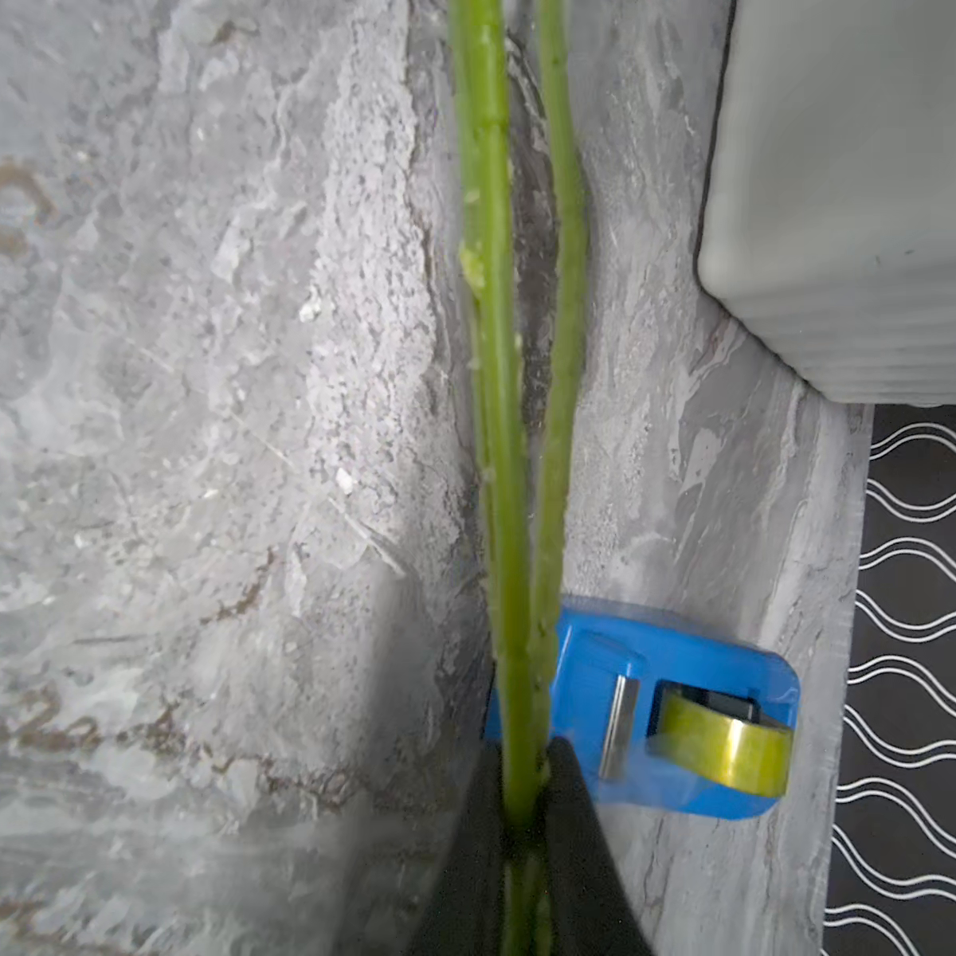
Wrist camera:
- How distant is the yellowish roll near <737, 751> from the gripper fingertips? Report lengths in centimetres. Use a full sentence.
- The distance separating the yellowish roll near <737, 751> from the fingertips is 10.0 centimetres.
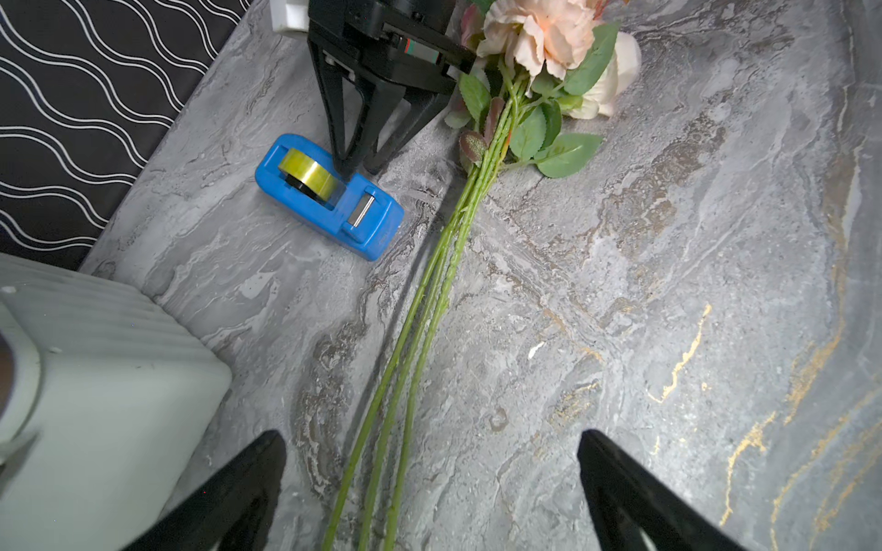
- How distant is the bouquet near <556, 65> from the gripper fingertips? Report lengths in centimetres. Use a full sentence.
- The distance separating the bouquet near <556, 65> from the fingertips is 21.2 centimetres.
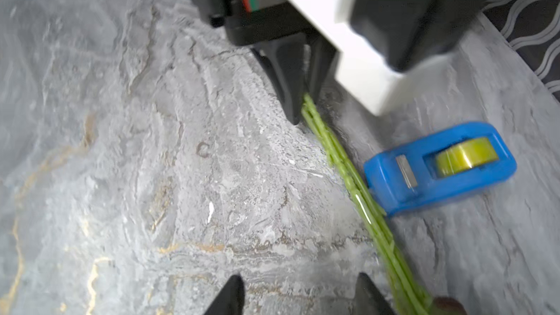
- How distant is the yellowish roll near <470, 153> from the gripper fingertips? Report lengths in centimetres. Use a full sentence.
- The distance separating the yellowish roll near <470, 153> from the fingertips is 17.1 centimetres.
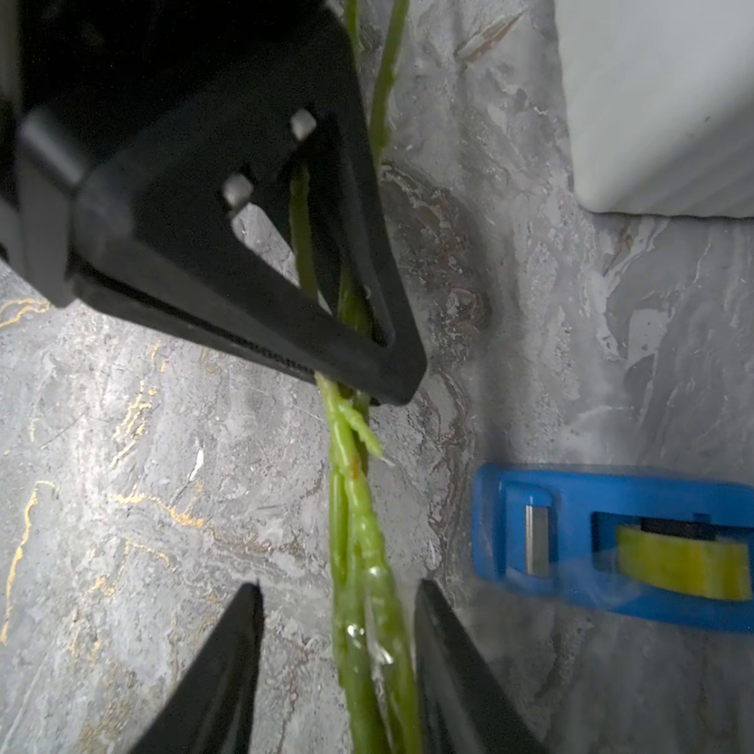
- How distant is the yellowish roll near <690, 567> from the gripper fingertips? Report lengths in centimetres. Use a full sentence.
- The distance separating the yellowish roll near <690, 567> from the fingertips is 14.2 centimetres.
